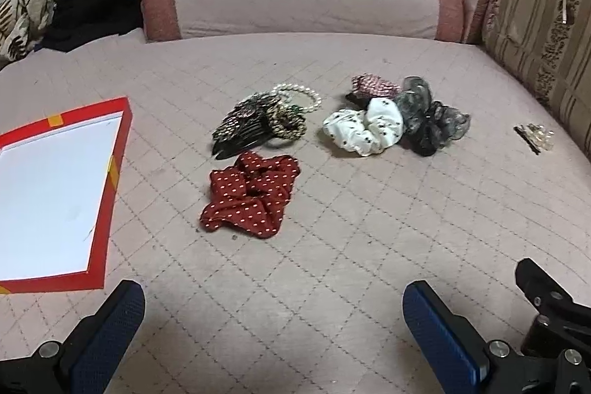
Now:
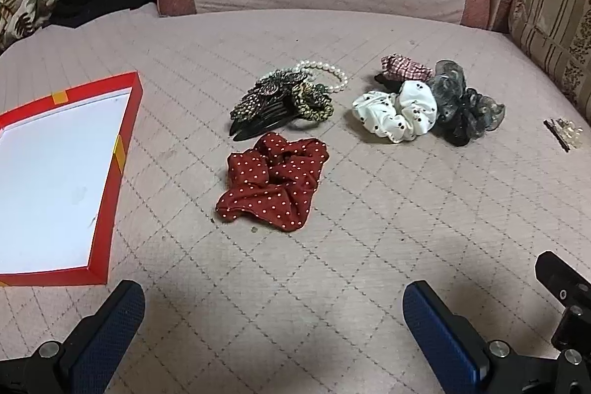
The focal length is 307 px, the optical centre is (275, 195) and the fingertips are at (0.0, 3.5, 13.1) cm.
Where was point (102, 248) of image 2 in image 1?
[99, 256]
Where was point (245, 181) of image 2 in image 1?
[225, 194]
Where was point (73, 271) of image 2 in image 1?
[73, 276]
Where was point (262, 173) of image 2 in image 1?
[240, 187]
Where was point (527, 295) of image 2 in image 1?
[494, 289]
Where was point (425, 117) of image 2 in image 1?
[391, 131]
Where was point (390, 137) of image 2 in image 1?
[359, 151]
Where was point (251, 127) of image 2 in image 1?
[231, 146]
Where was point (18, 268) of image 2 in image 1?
[20, 275]
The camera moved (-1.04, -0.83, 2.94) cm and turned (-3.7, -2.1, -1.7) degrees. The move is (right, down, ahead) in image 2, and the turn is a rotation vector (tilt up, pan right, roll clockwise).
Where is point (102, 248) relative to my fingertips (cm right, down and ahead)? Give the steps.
In image 1: (99, 256)
Lens distortion: significant, but it mostly cancels in the depth
With the camera's turn undone = (99, 256) rotated by (3.7, 2.1, 1.7) degrees = (114, 230)
Disparity in y = 230 − 248 = -18 px
Pixels from centre = 230 − 195 = 35 px
Depth = (focal length × move down − pixels from centre × move ahead) ÷ disparity = (307 × (-0.83) − 35 × 2.94) ÷ (-18) = (-254.81 − 102.9) ÷ (-18) = -357.71 ÷ (-18) = 19.9 cm
Right of the camera ≈ -12.9 cm
Down from the camera ≈ 4.0 cm
From the fingertips = (right, down, depth) − fingertips = (-12.9, 4.0, 19.9) − (0.0, 3.5, 13.1) = (-12.9, 0.5, 6.8) cm
Between the fingers? no
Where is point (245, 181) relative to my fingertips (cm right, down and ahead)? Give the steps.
In image 1: (225, 194)
Lens distortion: small
With the camera's turn undone = (225, 194) rotated by (3.7, 2.1, 1.7) degrees = (237, 173)
Disparity in x = 237 − 245 = -8 px, too small to triangulate
Depth ≈ 23.1 cm
Right of the camera = (x − centre x) × depth ÷ focal length = (245 − 275) × 23.1 ÷ 307 = -2.3 cm
Down from the camera = (y − centre y) × depth ÷ focal length = (181 − 195) × 23.1 ÷ 307 = -1.1 cm
From the fingertips = (right, down, depth) − fingertips = (-2.3, -1.1, 23.1) − (0.0, 3.5, 13.1) = (-2.3, -4.6, 10.0) cm
Between the fingers? no
